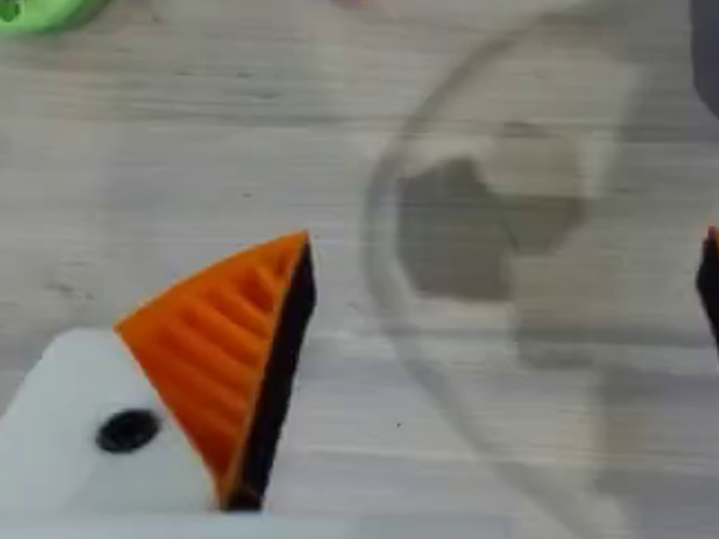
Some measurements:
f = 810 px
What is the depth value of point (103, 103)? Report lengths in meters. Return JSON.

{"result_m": 0.368}

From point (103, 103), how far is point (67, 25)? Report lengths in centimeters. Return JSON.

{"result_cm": 3.4}

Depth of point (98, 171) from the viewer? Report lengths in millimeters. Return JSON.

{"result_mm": 375}

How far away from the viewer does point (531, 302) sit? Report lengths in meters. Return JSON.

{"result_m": 0.347}

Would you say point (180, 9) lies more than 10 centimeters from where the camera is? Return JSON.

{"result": true}

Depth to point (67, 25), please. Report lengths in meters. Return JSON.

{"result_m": 0.357}

